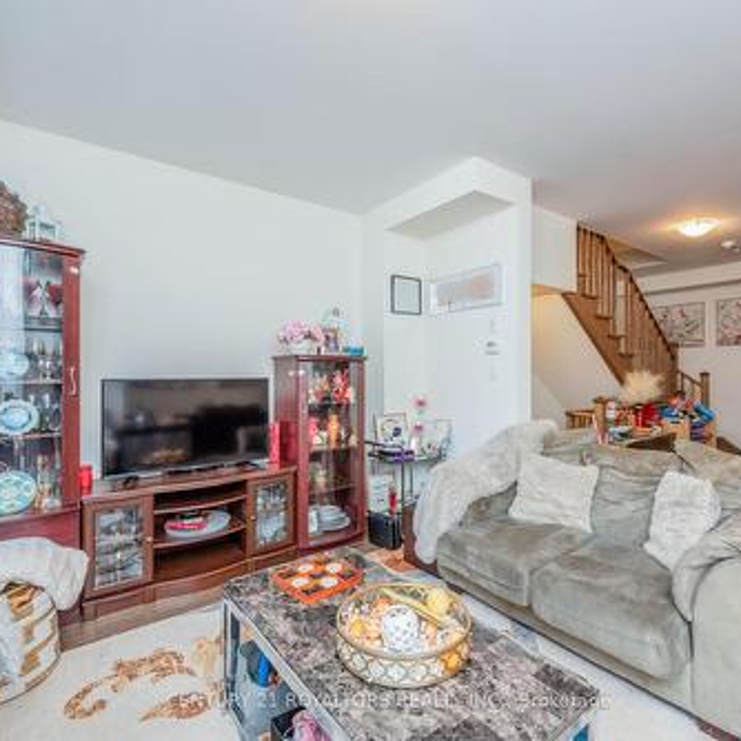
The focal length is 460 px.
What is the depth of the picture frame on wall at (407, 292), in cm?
394.9
